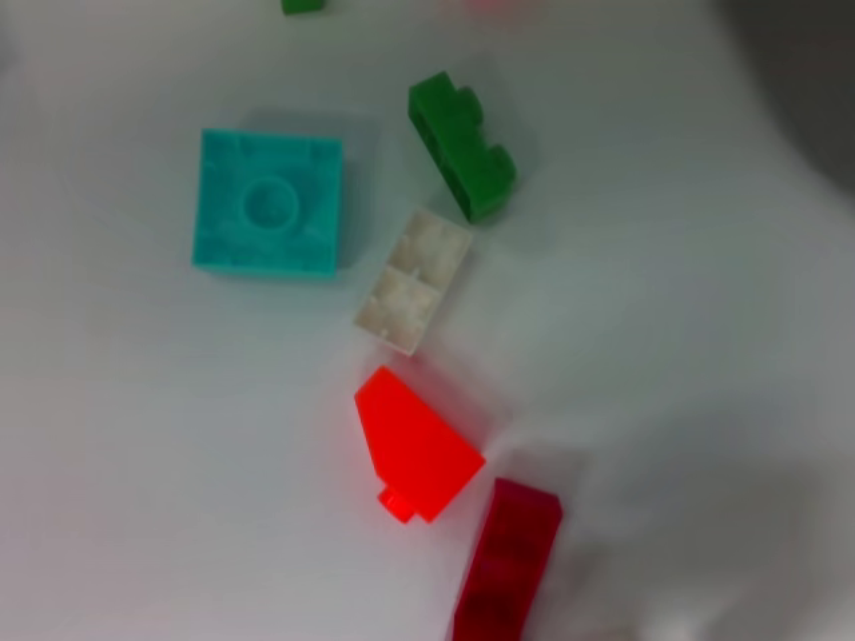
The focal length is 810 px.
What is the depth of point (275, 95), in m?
0.198
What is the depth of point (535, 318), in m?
0.195
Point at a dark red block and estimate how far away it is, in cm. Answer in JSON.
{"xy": [508, 562], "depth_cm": 18.0}
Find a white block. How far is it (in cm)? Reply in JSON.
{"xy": [416, 281], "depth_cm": 18.5}
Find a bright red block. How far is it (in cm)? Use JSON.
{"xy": [417, 448], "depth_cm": 17.9}
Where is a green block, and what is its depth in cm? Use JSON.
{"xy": [461, 127], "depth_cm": 18.6}
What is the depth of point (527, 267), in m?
0.196
